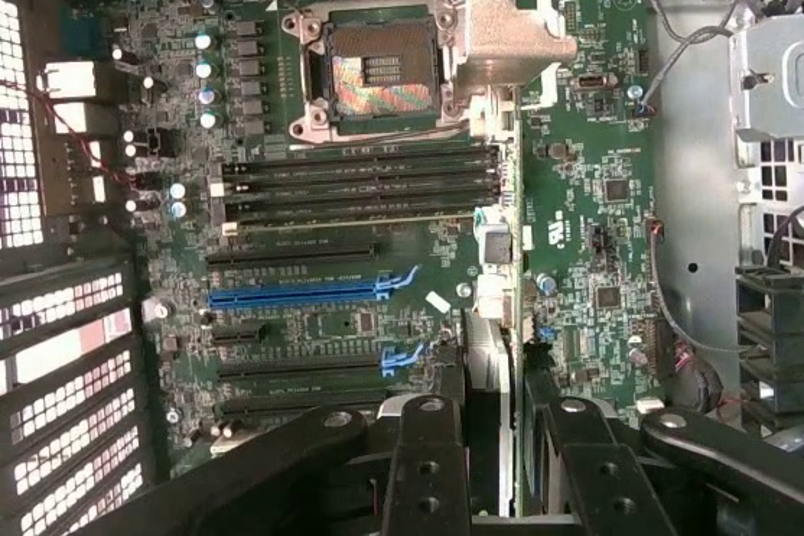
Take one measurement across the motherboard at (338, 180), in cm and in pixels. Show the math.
Real size ≈ 28.5 cm
Endpoints: (126, 196), (651, 157)
Size in pixels = √((651 − 126)² + (196 − 157)²) = 526 px
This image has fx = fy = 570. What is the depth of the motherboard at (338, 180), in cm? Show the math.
Depth = focal length × real size / size in pixels = 570 × 28.5 / 526 = 30.9 cm
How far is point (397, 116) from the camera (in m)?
0.303
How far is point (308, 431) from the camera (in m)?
0.097
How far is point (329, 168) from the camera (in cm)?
30.3
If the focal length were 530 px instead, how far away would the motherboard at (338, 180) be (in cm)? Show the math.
Depth = focal length × real size / size in pixels = 530 × 28.5 / 526 = 28.7 cm
